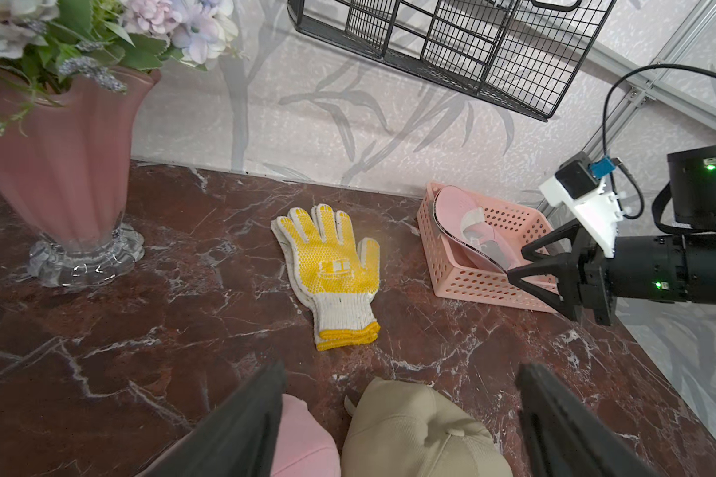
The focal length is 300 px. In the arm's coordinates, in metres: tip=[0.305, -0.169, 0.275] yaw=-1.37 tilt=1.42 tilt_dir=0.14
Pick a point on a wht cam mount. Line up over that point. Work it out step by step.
Wht cam mount: at (593, 213)
Going straight down, the gripper lands: below the image
Error right in the image ≈ 0.192 m
Error up in the image ≈ 0.174 m
Image right, in the arm's axes = (cos(yaw), sin(yaw)) = (cos(-1.37), sin(-1.37)) = (0.199, -0.980)
Image up, in the arm's axes = (-sin(yaw), cos(yaw)) = (0.980, 0.199)
Move = error right × image right + error up × image up = 0.192 × (0.199, -0.980) + 0.174 × (0.980, 0.199) = (0.209, -0.154) m
Target = tip + move = (0.305, -0.169) + (0.209, -0.154) = (0.514, -0.323) m
Distance to move = √(0.209² + (-0.154)²) = 0.260 m
Lined up to begin with (within 0.02 m)? 0.260 ≥ 0.02, so no
